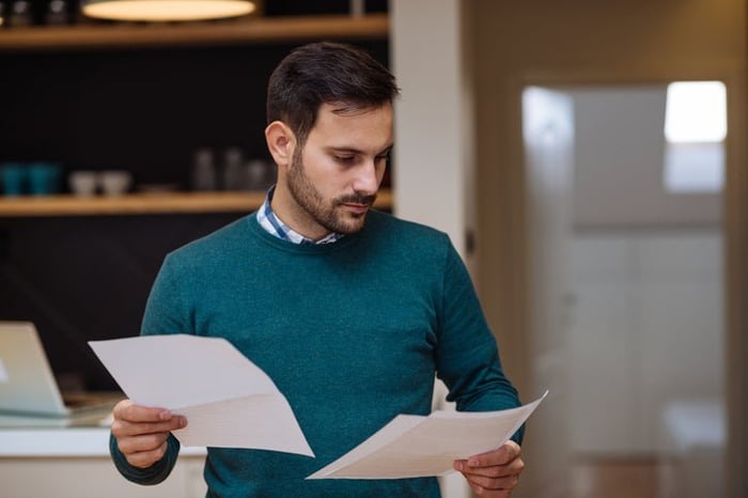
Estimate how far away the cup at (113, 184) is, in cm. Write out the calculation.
Endpoints: (98, 181), (132, 181)
Physical size: about 11.1 cm
Size in pixels = 132 - 98 = 34 px
Focal length: about 1770 px
Distance from the camera = focal length * physical size / size in pixels = 1770 * 11.1 / 34 = 577.9 cm
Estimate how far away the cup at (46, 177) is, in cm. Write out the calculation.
Endpoints: (26, 177), (61, 177)
Physical size: about 11.8 cm
Size in pixels = 61 - 26 = 35 px
Distance from the camera = focal length * physical size / size in pixels = 1770 * 11.8 / 35 = 596.7 cm
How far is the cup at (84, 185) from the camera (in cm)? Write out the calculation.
Endpoints: (68, 183), (97, 183)
Physical size: about 9.9 cm
Size in pixels = 97 - 68 = 29 px
Distance from the camera = focal length * physical size / size in pixels = 1770 * 9.9 / 29 = 604.2 cm
